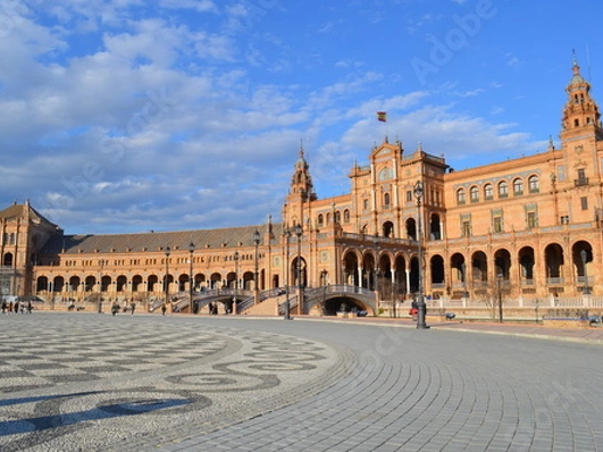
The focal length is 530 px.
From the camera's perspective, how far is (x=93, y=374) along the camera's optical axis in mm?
10920

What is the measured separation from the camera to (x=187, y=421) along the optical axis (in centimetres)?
696

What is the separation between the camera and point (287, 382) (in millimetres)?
10278

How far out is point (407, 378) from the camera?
10.8 m

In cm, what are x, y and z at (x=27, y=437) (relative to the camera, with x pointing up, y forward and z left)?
(-244, 604, 315)

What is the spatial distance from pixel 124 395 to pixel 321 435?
3823 mm

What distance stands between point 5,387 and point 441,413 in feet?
24.1

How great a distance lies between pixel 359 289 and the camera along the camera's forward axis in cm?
5802

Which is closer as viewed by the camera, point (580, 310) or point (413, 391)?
point (413, 391)

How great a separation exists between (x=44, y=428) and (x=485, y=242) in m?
67.7

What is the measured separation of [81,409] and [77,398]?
0.92m

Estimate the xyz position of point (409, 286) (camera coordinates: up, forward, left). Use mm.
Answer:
(-8592, 75399, -15228)

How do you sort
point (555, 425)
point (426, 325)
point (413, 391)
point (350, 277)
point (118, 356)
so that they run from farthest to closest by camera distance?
point (350, 277) → point (426, 325) → point (118, 356) → point (413, 391) → point (555, 425)

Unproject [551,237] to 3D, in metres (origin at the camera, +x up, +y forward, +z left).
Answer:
(-1.39, 62.17, -28.90)

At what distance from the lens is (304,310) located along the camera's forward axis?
169ft

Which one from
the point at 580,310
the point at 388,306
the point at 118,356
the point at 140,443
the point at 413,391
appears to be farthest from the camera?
the point at 388,306

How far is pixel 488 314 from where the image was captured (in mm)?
46762

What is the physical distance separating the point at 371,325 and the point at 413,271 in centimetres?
4872

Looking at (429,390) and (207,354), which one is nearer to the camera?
(429,390)

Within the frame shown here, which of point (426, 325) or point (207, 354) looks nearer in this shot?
point (207, 354)

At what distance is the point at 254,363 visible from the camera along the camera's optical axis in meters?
13.0

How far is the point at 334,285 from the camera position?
56478 mm

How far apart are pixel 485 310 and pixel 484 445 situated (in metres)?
44.2
